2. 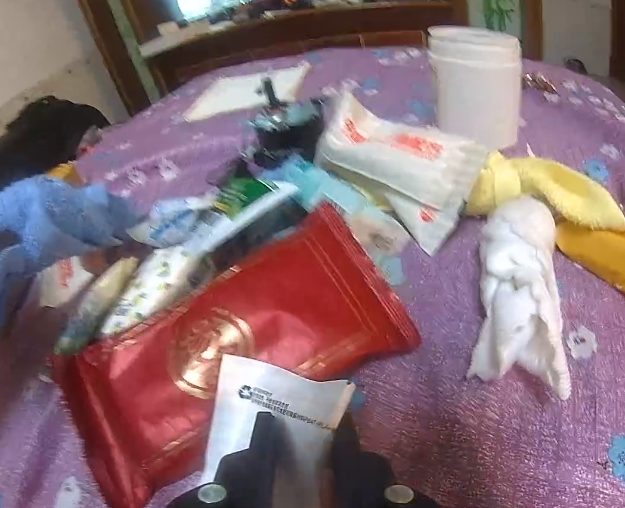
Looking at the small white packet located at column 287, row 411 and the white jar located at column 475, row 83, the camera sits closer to the small white packet.
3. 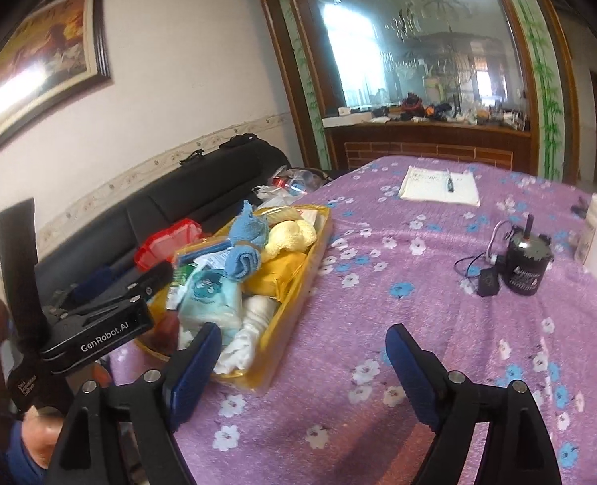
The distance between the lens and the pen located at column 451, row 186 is 0.45 m.
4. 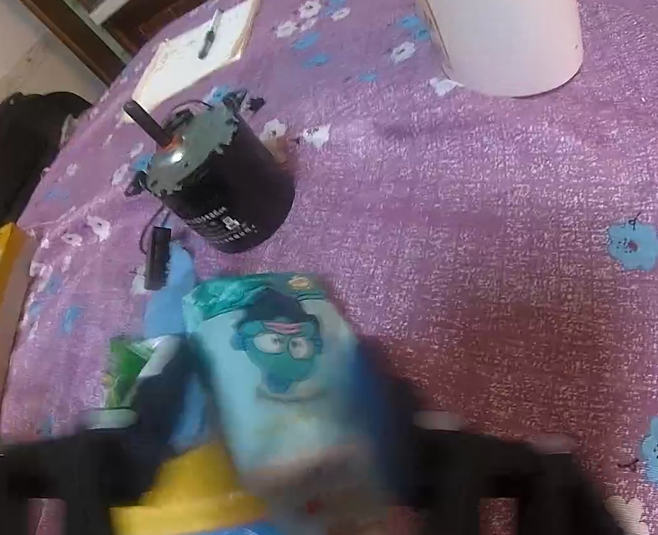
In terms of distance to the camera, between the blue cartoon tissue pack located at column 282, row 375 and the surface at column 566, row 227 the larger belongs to the surface at column 566, row 227.
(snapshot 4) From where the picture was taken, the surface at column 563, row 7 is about 0.12 m away.
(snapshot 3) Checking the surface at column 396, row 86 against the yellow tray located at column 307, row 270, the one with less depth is the yellow tray located at column 307, row 270.
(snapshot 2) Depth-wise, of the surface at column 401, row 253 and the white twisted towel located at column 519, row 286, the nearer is the white twisted towel located at column 519, row 286.
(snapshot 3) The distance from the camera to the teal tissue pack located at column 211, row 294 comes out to 0.22 m.
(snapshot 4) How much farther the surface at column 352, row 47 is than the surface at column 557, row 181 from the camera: 0.13 m.
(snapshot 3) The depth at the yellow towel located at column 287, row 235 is 0.25 m.
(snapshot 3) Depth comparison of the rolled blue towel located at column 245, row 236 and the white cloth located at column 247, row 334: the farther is the rolled blue towel.
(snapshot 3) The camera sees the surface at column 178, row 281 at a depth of 0.27 m.
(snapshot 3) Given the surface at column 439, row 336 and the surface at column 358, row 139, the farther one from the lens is the surface at column 358, row 139.
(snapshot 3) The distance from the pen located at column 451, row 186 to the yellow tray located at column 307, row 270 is 0.40 m.
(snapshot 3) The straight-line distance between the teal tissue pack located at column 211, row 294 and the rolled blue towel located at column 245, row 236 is 0.07 m.
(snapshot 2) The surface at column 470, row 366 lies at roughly 0.14 m from the camera.
